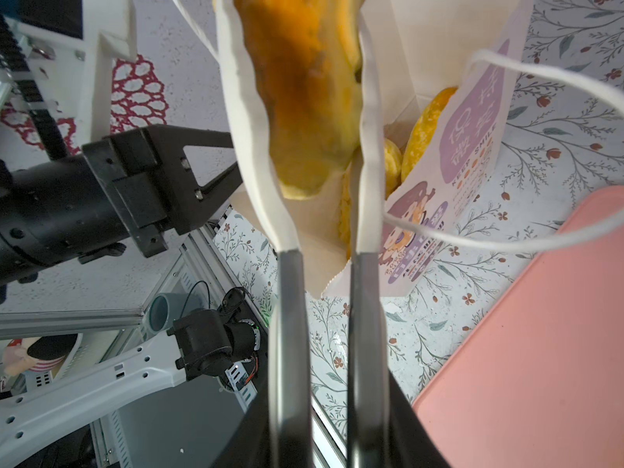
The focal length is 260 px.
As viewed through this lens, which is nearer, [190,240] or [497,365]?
[497,365]

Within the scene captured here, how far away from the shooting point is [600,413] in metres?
0.255

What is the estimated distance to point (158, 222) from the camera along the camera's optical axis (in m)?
0.165

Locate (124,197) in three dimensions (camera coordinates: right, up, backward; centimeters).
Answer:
(-10.0, 1.9, -14.9)

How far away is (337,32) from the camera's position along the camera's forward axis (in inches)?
3.28

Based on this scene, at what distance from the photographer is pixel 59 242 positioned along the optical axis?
16.2 cm

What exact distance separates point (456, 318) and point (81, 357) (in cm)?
86.3

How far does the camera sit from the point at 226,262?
59.8 centimetres

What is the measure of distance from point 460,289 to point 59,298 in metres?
0.760

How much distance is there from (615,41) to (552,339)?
366 mm

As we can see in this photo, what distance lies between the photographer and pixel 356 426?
0.063 m

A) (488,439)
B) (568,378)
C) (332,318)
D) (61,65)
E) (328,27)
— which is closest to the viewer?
(328,27)

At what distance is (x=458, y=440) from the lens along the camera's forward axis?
0.316 metres

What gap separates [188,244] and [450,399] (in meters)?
0.618

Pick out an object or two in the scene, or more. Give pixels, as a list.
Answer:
- long ridged bread (307, 102)

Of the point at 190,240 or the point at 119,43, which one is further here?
the point at 190,240

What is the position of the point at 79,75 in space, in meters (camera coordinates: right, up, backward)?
(-0.130, 0.084, -0.156)

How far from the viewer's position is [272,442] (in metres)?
0.064
